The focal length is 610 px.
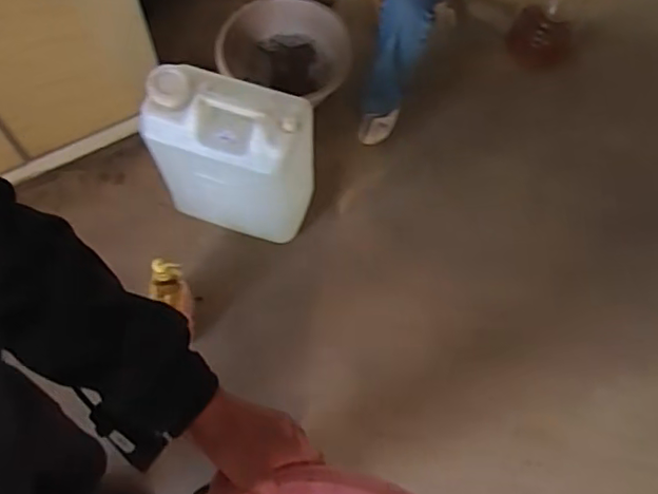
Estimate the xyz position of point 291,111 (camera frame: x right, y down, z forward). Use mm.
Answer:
(-77, -278, 1256)

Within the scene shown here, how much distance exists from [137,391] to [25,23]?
105.6 cm

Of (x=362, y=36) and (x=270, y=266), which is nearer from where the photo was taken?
(x=270, y=266)

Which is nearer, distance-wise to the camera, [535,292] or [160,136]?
[160,136]

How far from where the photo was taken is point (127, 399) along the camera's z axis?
51.2cm

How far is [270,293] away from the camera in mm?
1551

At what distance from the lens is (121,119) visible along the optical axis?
157.4 cm

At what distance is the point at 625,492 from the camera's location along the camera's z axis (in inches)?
54.30

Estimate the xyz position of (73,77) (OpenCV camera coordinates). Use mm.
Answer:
(-587, -388, 1406)

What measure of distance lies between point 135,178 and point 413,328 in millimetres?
850

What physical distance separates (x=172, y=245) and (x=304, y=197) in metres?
0.37

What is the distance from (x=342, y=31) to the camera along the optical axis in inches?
70.07

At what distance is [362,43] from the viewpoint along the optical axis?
175.3 centimetres

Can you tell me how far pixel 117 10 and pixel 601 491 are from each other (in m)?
1.51

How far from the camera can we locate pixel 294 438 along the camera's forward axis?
55.4cm

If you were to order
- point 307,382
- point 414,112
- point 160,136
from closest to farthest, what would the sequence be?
point 160,136, point 307,382, point 414,112

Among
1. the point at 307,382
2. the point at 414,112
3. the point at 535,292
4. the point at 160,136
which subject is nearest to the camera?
the point at 160,136

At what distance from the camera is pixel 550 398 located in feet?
4.84

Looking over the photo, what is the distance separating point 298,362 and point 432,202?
0.57 meters

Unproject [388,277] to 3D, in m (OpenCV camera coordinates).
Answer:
(0.155, 0.078, 1.600)

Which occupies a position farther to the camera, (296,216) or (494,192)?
(494,192)

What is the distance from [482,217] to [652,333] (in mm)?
525

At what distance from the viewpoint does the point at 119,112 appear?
155.2cm
